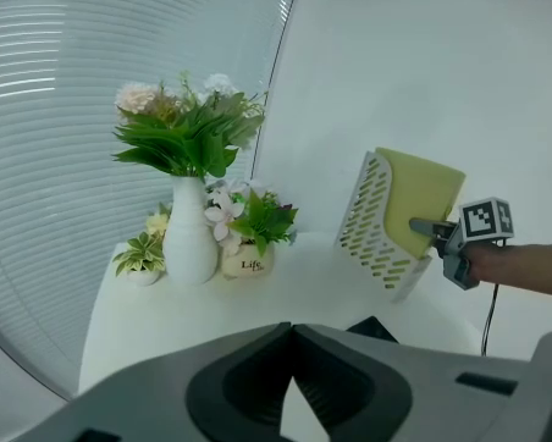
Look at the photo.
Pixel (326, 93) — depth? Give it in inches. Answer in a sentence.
From where the picture was taken, pixel (326, 93) is about 32 in away.
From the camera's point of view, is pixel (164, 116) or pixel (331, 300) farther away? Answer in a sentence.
Checking pixel (331, 300) against pixel (164, 116), the farther from the camera turns out to be pixel (331, 300).
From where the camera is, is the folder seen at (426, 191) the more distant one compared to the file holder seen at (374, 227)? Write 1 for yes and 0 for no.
0
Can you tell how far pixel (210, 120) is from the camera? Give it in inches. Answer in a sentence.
From the viewpoint of this photo, pixel (210, 120) is 9 in away.
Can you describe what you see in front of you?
A white table holds a tall vase of flowers and two smaller potted plants, while on the right a hand-worn gripper with a black-and-white marker holds a yellow-green folder at a white perforated file holder.
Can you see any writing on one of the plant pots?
Yes, it says "Life"
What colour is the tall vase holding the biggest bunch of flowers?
White
